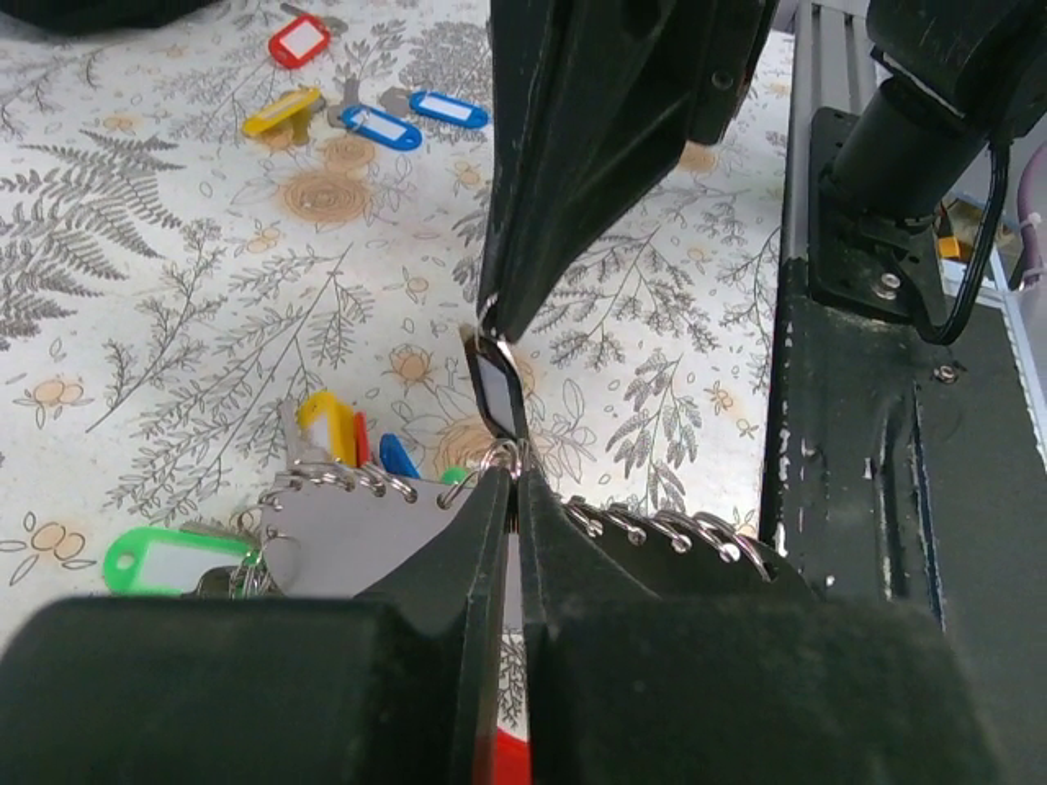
[request] With sorted(objs, key=lambda o: -o.x), would the red tag at (303, 40) appear before or after a detection at the image's centre column?
[reply] After
[request] Does dragging the red tag at (303, 40) rightward take it away from the middle of the image?
[reply] No
[request] Should a person facing the camera turn left to look at the yellow-tagged key at (324, 417)?
[reply] No
[request] Between the yellow-tagged key at (324, 417) and the image centre, which has the larger pixel x-coordinate, the object or the centre?
[reply] The centre
